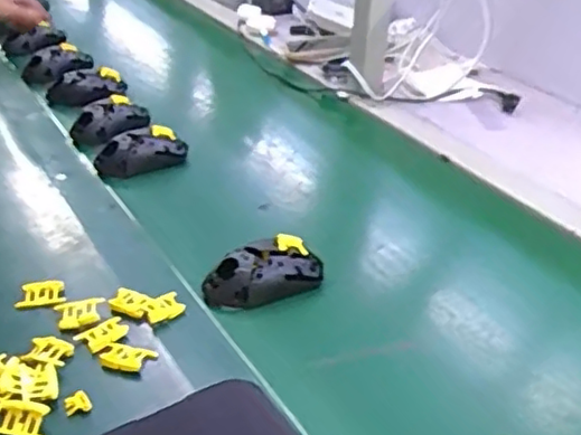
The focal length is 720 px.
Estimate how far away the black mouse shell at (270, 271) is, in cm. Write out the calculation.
Edge pixels: (202, 297), (320, 258)
Physical size ≈ 11.8 cm
Size in pixels = √((320 - 202)² + (297 - 258)²) = 124 px
Distance = focal length · physical size / size in pixels = 720 · 11.8 / 124 = 68.5 cm
